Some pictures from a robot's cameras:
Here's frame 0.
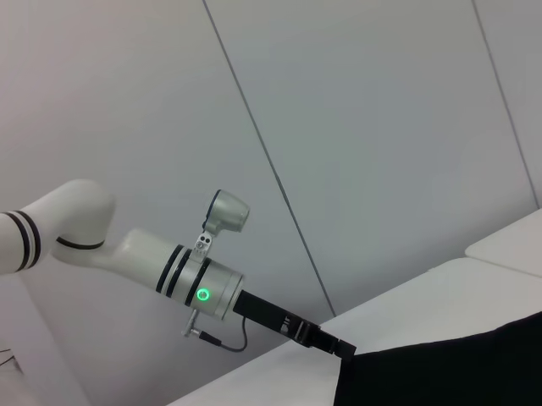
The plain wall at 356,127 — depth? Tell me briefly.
Approximately 80.6 centimetres.
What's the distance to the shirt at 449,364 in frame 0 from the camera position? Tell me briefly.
The shirt at 449,364 in frame 0 sits about 53.4 centimetres away.
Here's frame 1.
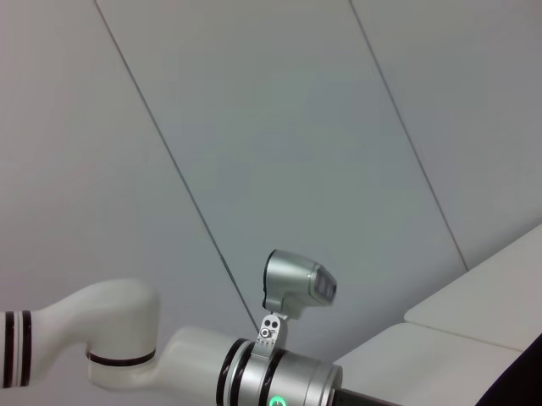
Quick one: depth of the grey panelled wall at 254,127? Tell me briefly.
83.9 centimetres.
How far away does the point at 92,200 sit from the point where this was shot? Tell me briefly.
The camera is 76.4 centimetres from the point at 92,200.
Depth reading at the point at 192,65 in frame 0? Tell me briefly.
Close to 73.9 centimetres.
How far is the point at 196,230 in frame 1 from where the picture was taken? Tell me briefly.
Close to 81.2 centimetres.
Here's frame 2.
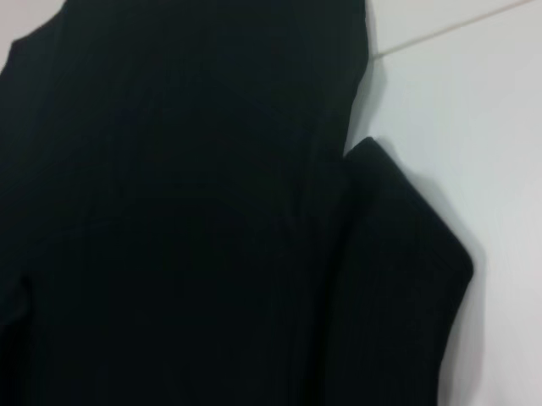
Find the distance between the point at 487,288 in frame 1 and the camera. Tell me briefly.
Its depth is about 81.7 centimetres.
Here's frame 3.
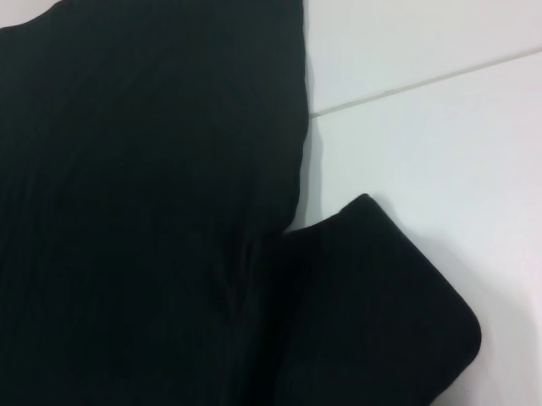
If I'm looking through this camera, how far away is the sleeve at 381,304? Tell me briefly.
Close to 25.1 centimetres.
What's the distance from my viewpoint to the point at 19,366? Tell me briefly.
Approximately 33.0 centimetres.
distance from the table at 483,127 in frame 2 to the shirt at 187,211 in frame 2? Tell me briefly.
About 20.4 centimetres, straight-line.
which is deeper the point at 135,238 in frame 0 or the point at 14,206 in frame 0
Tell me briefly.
The farther one is the point at 14,206 in frame 0.
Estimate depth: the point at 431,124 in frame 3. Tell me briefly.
Roughly 30.1 centimetres from the viewpoint.
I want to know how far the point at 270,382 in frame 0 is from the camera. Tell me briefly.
Approximately 66.2 centimetres.
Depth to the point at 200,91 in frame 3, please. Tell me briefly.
It's about 41.2 centimetres away.
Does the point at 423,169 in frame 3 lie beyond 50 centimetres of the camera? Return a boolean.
False
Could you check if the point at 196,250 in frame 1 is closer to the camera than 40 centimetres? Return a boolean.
False
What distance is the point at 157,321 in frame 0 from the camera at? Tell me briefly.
It's about 78.3 centimetres away.
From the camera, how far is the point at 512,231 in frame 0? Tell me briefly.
81.0 centimetres.
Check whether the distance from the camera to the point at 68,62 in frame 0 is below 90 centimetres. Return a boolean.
True
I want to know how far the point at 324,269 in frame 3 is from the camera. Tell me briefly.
27.6 centimetres or so.
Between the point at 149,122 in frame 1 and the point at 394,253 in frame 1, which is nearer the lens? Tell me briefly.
The closer one is the point at 149,122 in frame 1.
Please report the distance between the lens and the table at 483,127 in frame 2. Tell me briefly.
It's roughly 27.7 centimetres from the lens.
